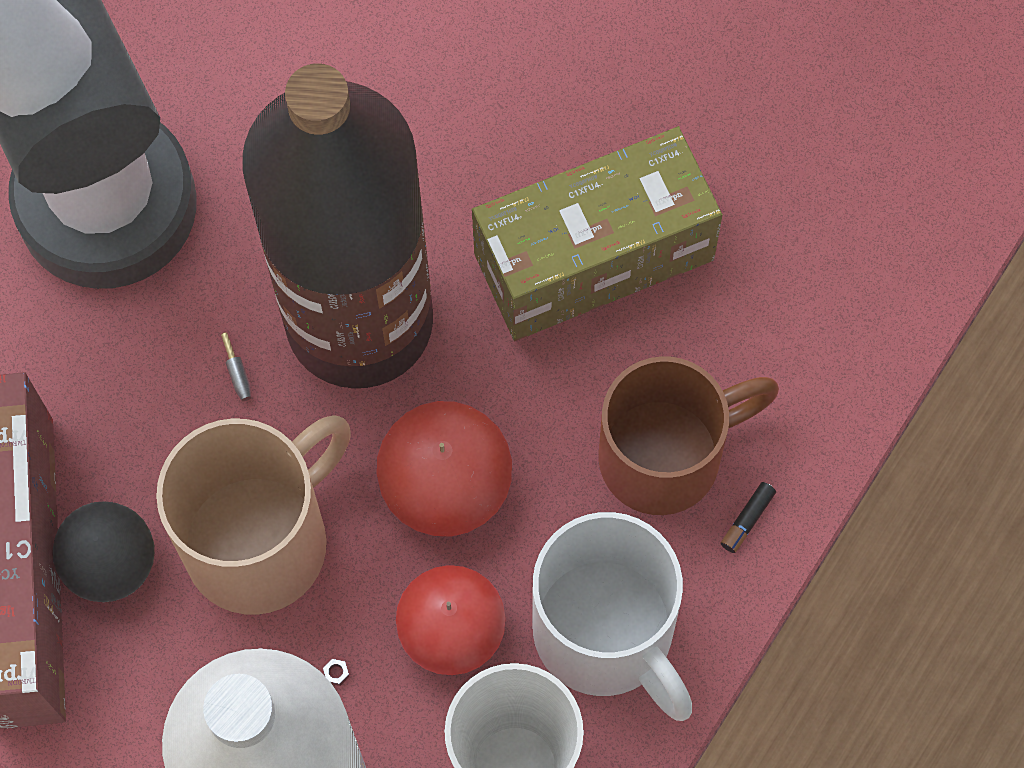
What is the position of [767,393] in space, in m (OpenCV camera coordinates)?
(0.144, 0.005, 1.416)

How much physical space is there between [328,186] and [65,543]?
29.2 centimetres

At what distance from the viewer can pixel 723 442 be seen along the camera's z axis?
4.546ft

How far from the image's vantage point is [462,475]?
138.9cm

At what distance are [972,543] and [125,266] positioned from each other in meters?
0.970

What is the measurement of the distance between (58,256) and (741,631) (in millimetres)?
451

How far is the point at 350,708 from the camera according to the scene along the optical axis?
141.7 centimetres

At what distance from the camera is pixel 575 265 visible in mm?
1424

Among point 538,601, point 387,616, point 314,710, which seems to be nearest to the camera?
point 314,710

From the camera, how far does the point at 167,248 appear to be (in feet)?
4.866

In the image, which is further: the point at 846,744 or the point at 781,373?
the point at 846,744

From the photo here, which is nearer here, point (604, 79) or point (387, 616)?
point (387, 616)

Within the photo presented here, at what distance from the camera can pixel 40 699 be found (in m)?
1.353

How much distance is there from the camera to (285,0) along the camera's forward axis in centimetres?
156.0

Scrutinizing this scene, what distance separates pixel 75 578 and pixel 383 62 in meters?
0.377

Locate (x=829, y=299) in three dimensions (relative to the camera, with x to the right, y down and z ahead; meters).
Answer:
(0.188, -0.050, 1.493)

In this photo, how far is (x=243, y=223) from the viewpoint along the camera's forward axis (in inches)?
59.52
